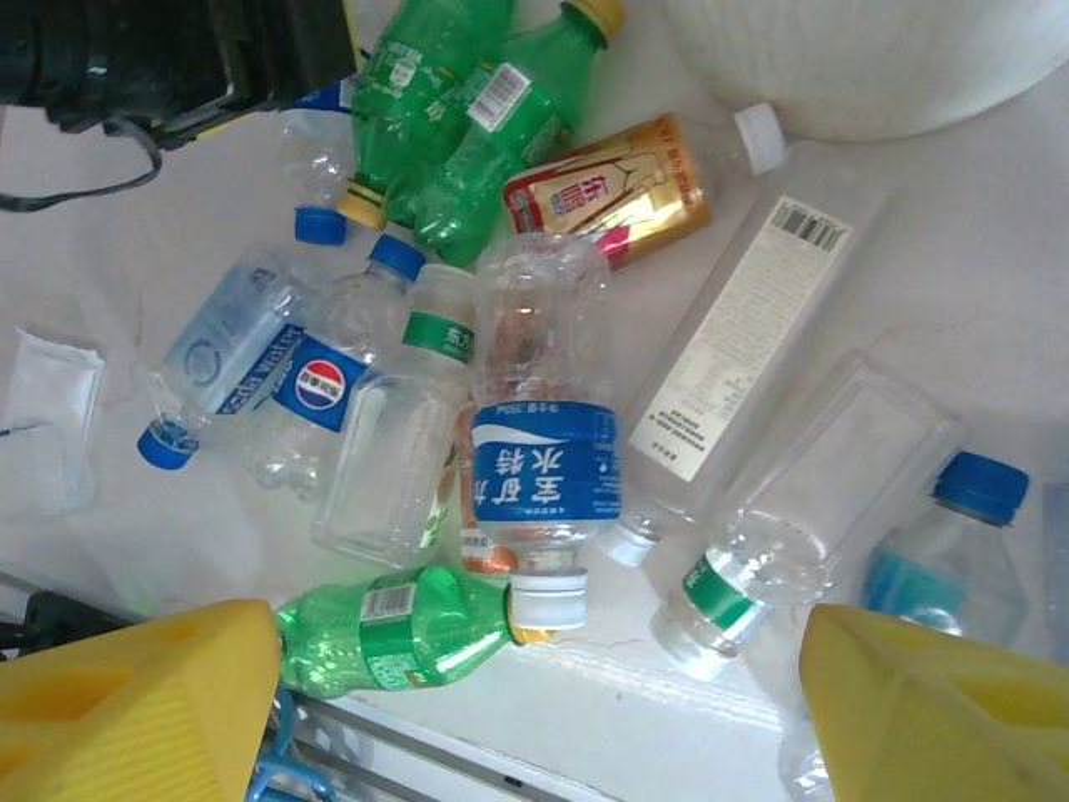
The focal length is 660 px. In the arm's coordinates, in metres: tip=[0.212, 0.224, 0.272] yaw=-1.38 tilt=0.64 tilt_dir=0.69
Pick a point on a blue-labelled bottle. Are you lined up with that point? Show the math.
Blue-labelled bottle: at (543, 460)
Going straight down, the gripper lands at: (697, 515)
Offset right in the image ~ -0.050 m
Offset up in the image ~ 0.024 m
Image right, in the arm's axes = (cos(yaw), sin(yaw)) = (cos(-1.38), sin(-1.38)) = (0.190, -0.982)
Image up, in the arm's axes = (-sin(yaw), cos(yaw)) = (0.982, 0.190)
Move = offset right * image right + offset up * image up = -0.050 * (0.190, -0.982) + 0.024 * (0.982, 0.190) = (0.014, 0.054) m
Target = tip + move = (0.212, 0.224) + (0.014, 0.054) = (0.226, 0.278) m
Length of the move = sqrt(0.014**2 + 0.054**2) = 0.056 m
Lined up (within 0.02 m)? 0.056 >= 0.02, so no
